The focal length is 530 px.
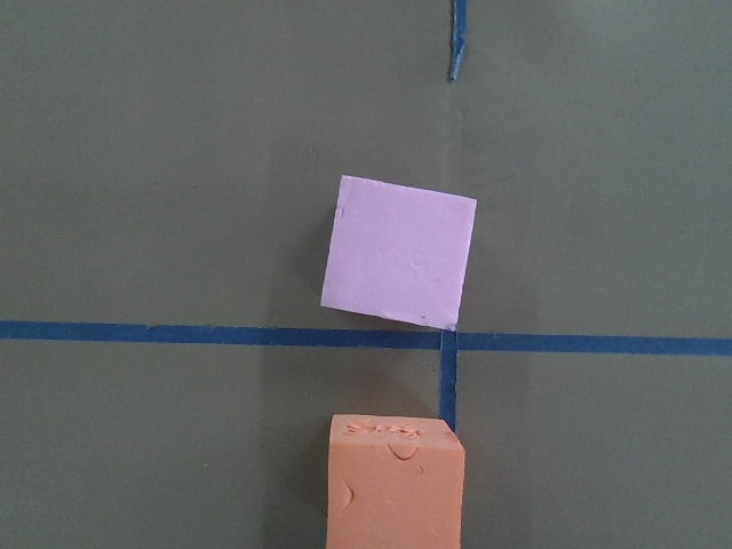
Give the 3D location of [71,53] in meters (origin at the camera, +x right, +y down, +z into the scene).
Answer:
(-0.161, -0.122, 0.289)

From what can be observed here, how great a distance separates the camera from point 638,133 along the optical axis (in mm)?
303

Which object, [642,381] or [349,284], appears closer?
[349,284]

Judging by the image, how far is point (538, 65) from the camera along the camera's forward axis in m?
0.301

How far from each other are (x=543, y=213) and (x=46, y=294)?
279 millimetres

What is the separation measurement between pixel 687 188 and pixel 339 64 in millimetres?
211

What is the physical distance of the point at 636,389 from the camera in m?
0.301

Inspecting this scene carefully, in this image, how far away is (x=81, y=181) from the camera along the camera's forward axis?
29.0 centimetres

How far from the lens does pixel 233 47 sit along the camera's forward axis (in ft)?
0.961

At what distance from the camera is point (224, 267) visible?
0.293 meters

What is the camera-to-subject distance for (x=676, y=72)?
0.304 m

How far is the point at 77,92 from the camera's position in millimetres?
289

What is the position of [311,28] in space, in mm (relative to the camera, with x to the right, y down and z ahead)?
(-30, -138, 295)

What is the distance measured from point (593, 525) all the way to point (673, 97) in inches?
9.76

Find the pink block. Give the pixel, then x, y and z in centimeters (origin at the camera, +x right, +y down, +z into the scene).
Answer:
[399, 251], at (1.5, -1.2, 23.8)

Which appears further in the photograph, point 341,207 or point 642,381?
point 642,381

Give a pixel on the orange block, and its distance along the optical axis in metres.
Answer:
[397, 480], 0.225 metres

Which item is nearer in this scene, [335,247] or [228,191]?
[335,247]

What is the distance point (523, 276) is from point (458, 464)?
12.0cm
